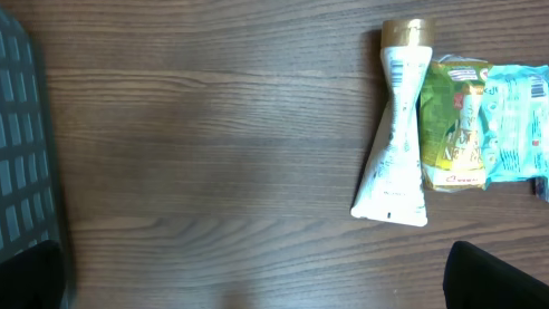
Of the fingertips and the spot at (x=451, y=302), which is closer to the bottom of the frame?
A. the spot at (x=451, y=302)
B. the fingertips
A
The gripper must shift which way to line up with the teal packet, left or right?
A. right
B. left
A
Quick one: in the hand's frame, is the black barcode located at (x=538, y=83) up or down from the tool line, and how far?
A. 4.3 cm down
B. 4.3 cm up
A
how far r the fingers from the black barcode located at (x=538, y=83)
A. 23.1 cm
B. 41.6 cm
B
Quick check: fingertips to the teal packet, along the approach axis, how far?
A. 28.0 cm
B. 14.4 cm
A
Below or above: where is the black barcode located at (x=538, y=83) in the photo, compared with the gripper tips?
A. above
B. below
A
